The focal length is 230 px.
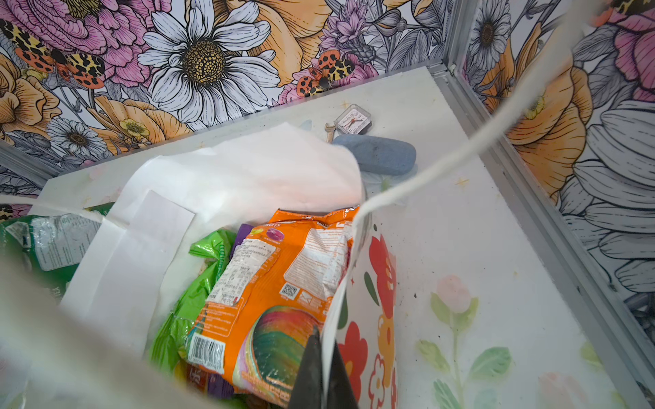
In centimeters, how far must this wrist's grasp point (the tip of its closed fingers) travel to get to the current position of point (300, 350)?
5.4

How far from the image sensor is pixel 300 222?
0.655 feet

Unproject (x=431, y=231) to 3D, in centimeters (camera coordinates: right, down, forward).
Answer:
(17.2, 2.2, 35.9)

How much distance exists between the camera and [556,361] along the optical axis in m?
0.261

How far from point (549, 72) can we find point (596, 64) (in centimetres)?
5.3

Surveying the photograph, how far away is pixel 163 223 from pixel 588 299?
0.511 meters

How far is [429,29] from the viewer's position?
0.521 metres

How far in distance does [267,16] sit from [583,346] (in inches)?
27.20

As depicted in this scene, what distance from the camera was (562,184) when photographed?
0.362 metres

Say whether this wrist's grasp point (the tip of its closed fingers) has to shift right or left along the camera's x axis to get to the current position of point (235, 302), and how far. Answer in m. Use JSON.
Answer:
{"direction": "left", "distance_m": 0.060}

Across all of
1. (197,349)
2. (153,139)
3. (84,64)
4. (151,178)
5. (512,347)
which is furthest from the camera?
(153,139)

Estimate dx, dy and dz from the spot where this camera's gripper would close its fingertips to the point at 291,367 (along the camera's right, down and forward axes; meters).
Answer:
(-0.016, 0.031, 0.038)

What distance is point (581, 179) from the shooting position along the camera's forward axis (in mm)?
331

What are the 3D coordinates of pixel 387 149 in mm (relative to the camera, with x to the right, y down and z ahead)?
(116, -110, 405)

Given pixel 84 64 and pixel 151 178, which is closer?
pixel 151 178

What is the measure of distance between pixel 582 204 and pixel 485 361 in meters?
0.267

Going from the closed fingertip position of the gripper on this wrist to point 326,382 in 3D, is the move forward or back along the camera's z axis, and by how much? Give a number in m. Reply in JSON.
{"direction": "back", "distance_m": 0.029}

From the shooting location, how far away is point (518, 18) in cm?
38.0

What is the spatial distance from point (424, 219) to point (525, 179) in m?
0.202

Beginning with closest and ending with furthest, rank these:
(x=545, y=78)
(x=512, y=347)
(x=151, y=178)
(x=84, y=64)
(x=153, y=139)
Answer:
(x=151, y=178) < (x=512, y=347) < (x=545, y=78) < (x=84, y=64) < (x=153, y=139)

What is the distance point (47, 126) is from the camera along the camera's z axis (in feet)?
1.973

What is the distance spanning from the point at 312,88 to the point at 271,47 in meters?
0.133

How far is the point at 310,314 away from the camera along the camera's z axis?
0.151 metres

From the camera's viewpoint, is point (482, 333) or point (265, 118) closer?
point (482, 333)

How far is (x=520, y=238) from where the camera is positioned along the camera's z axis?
32.6 centimetres

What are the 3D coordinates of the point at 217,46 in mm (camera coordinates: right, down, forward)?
(-225, -346, 498)

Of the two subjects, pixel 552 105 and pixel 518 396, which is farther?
pixel 552 105
